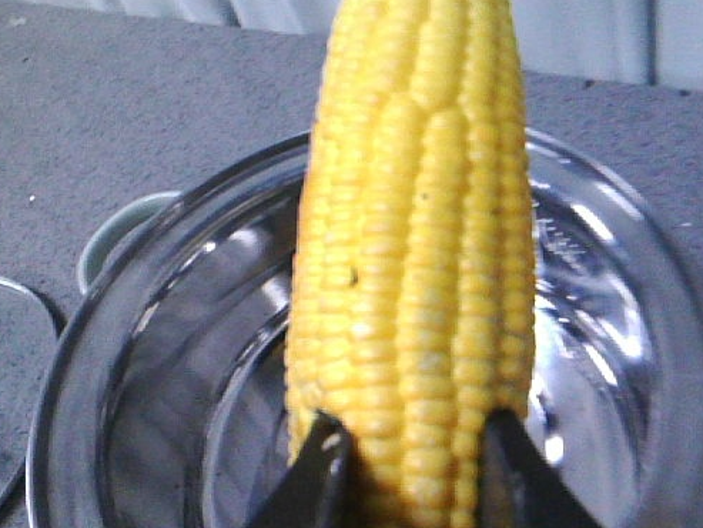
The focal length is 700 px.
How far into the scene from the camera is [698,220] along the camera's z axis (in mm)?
396

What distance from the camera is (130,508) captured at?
261mm

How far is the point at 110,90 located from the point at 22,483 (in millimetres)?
374

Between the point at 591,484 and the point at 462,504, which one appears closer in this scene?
the point at 462,504

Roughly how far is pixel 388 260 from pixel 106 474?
195 millimetres

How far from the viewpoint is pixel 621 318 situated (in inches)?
9.40

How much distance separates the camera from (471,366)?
0.102 meters

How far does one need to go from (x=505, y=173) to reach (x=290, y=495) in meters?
0.062

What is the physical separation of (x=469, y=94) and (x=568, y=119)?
1.282ft

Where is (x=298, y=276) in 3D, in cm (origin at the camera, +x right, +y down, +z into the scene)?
(-0.9, 0.2, 11.9)

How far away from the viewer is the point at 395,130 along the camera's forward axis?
113 mm

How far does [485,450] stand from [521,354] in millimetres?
18

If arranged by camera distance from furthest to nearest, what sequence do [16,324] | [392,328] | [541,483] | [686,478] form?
[16,324] > [686,478] > [392,328] > [541,483]

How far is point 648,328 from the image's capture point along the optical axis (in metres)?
0.221

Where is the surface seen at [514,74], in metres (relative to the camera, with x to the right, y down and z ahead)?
(0.029, -0.034, 0.125)

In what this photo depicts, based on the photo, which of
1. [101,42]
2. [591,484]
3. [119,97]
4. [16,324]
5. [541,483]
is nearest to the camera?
[541,483]

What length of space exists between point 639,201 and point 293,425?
0.179 m

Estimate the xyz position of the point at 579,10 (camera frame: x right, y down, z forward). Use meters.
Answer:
(0.152, -0.168, 0.460)

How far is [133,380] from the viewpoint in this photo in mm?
292

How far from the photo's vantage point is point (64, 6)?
0.794m

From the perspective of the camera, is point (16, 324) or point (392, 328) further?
point (16, 324)

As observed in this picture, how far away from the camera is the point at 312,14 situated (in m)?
0.616
